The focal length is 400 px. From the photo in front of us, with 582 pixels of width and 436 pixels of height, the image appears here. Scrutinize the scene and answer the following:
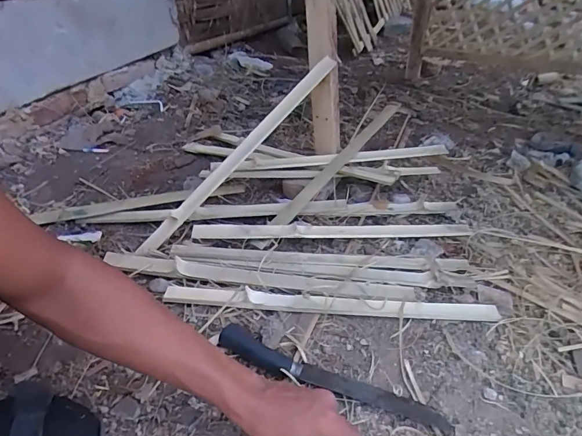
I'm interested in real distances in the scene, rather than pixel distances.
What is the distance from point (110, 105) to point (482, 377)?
3.403ft

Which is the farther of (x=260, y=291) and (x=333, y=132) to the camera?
(x=333, y=132)

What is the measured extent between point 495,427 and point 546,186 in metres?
0.62

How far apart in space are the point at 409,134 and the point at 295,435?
86.1cm

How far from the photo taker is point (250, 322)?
577mm

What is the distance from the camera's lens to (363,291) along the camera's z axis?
2.005 ft

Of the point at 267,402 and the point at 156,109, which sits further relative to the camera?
the point at 156,109

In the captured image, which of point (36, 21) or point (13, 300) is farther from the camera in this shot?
point (36, 21)

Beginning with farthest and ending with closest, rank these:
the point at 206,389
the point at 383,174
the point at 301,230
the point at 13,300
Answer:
1. the point at 383,174
2. the point at 301,230
3. the point at 206,389
4. the point at 13,300

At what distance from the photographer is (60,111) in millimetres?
967

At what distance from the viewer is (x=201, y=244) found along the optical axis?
690 millimetres

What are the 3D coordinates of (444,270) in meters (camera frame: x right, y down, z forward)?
(0.248, 0.085, 0.632)

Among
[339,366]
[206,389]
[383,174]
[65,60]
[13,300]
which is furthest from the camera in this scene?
[65,60]

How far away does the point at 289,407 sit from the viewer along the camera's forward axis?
15.43 inches

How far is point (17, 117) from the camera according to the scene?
0.90m

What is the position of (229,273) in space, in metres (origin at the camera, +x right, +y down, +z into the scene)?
(-0.096, 0.088, 0.636)

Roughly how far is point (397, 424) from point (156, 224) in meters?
0.52

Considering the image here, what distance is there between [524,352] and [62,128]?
1038 millimetres

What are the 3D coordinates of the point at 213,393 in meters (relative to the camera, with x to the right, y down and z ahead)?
(-0.074, 0.171, 0.390)

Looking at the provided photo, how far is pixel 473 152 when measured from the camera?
1.01 metres

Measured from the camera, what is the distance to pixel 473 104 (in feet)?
4.12

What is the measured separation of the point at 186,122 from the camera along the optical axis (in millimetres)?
1017

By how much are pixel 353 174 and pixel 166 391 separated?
0.50m
